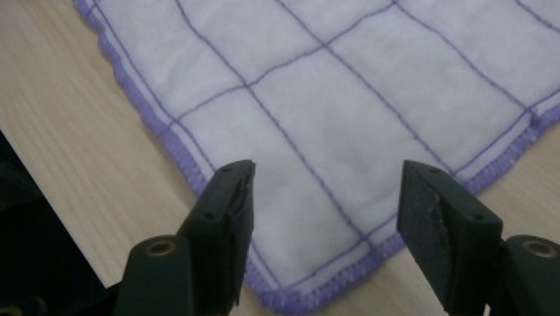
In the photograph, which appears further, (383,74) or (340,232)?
(383,74)

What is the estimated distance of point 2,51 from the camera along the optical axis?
0.603 ft

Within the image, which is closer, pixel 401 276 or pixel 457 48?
pixel 401 276

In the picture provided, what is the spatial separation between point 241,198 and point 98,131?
109mm

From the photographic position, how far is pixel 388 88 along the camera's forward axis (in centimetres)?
15.5

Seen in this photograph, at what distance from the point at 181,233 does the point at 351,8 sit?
0.15 metres

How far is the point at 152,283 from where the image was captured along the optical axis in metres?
0.06

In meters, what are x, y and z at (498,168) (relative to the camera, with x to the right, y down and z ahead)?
(0.088, 0.004, 0.135)

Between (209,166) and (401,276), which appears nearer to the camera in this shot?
(401,276)

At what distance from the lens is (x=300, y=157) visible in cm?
14.5

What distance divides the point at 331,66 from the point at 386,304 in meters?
0.10

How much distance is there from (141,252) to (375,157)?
4.04 inches

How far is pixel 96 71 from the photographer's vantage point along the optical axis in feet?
0.57

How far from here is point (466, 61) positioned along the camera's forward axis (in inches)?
6.18

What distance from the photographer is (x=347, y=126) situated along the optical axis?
149 mm

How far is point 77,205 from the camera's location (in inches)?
5.73

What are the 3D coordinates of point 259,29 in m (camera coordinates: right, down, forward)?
(-0.010, -0.064, 0.175)

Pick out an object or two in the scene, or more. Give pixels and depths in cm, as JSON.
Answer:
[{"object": "cloth", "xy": [356, 91], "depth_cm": 15.6}]
